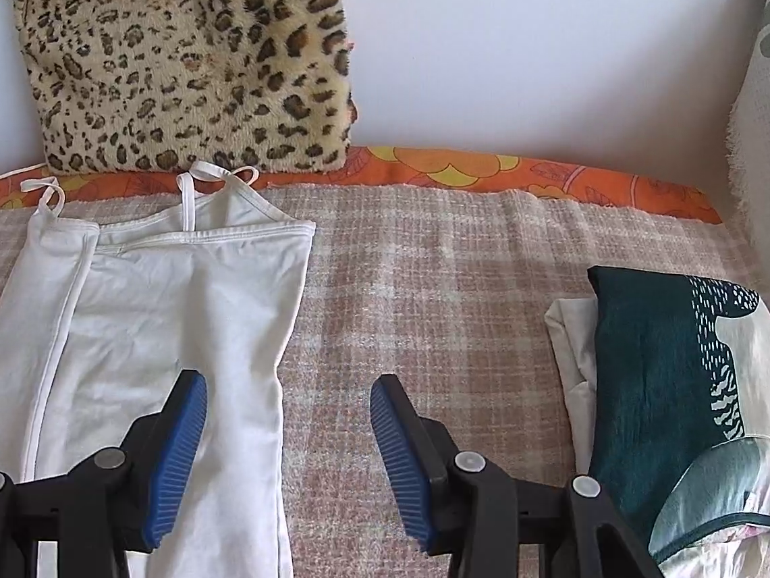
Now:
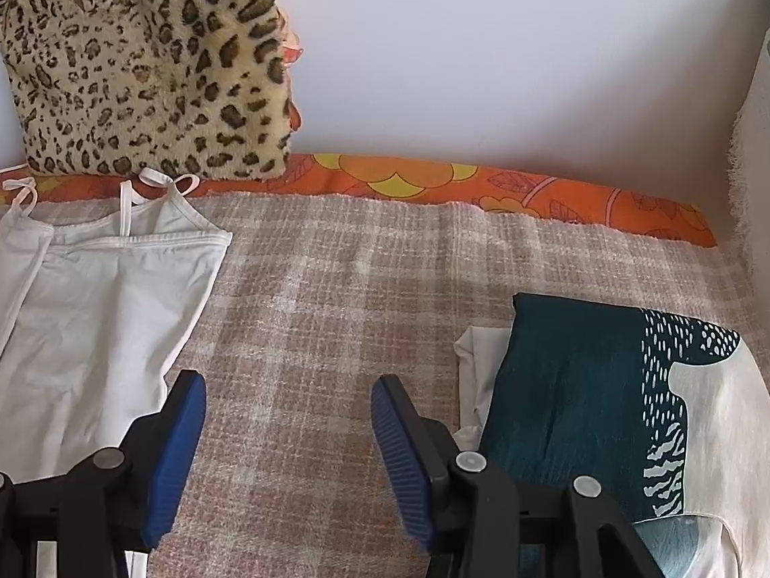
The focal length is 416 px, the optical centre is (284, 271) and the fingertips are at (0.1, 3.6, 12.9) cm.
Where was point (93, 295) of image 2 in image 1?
[164, 296]
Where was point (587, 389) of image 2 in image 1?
[662, 342]
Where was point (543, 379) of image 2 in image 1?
[631, 337]
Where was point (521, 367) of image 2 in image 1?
[612, 329]
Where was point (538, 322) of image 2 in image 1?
[618, 289]
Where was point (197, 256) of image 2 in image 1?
[283, 248]
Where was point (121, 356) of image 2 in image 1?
[224, 358]
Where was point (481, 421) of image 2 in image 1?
[588, 378]
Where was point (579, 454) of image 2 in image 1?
[665, 397]
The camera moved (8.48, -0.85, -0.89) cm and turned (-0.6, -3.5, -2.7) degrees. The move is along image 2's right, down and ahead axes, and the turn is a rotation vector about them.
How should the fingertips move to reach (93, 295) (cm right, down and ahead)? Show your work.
Match in image 1: (164, 296)
Lens distortion: too large to triangulate
Depth ≈ 30.7 cm
Right of the camera ≈ -15.2 cm
Down from the camera ≈ 1.9 cm
Offset = (right, down, depth) - fingertips = (-15.2, 1.9, 30.7) - (0.1, 3.6, 12.9) = (-15.3, -1.7, 17.8) cm
Between the fingers? no
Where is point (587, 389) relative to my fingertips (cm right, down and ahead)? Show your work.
Match in image 1: (662, 342)
Lens distortion: too large to triangulate
Depth ≈ 17.2 cm
Right of the camera ≈ 16.2 cm
Down from the camera ≈ 6.3 cm
Offset = (right, down, depth) - fingertips = (16.2, 6.3, 17.2) - (0.1, 3.6, 12.9) = (16.1, 2.7, 4.3) cm
Between the fingers? no
